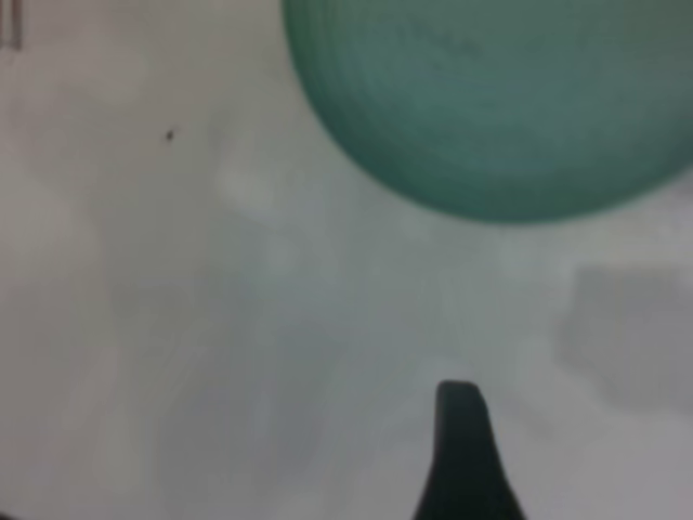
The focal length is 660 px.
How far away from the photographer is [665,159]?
25.0cm

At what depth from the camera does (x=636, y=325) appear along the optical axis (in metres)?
0.27

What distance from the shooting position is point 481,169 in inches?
10.97

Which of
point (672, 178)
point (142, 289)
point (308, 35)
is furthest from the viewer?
point (142, 289)

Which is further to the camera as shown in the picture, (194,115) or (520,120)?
(194,115)

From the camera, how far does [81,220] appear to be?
376 millimetres

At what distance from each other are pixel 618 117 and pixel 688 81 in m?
0.03

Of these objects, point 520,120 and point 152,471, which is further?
point 152,471

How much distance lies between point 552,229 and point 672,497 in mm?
116

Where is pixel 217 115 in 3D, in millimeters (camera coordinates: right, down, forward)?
(-63, -76, 336)

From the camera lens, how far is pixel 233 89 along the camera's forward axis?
331 mm

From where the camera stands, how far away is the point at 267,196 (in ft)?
1.08

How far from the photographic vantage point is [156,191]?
0.35 m

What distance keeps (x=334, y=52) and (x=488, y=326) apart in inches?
5.59

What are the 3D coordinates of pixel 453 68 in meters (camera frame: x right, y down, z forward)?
(0.048, -0.084, 0.282)

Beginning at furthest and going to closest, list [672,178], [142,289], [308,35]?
[142,289]
[308,35]
[672,178]

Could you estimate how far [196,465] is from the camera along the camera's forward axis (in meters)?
0.36

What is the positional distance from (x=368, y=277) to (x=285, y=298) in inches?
1.81

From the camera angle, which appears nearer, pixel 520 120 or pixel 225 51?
pixel 520 120

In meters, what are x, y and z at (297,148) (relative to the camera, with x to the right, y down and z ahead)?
(-0.021, -0.057, 0.319)

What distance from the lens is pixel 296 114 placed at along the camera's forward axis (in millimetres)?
319

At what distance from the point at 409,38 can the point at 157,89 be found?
141mm

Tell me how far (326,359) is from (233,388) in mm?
57
